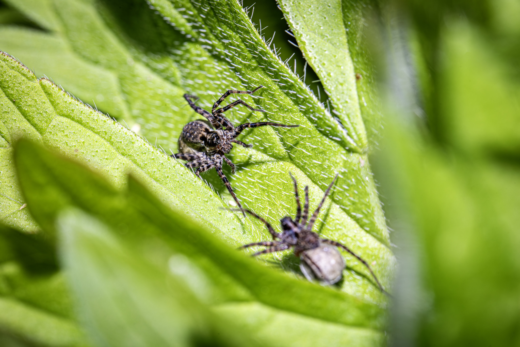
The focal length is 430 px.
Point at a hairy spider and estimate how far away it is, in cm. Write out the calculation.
Position in the image: (309, 243)
Edges: (244, 209), (387, 294)
Size in the image = √((387 − 244)² + (294 − 209)²) = 166 px
Actual size ≈ 1.7 cm
Distance from the camera = focal length × actual size ÷ size in the image = 430 × 1.7 ÷ 166 = 4.4 cm
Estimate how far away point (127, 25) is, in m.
0.058
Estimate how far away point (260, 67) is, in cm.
4.4
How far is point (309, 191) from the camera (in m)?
0.045
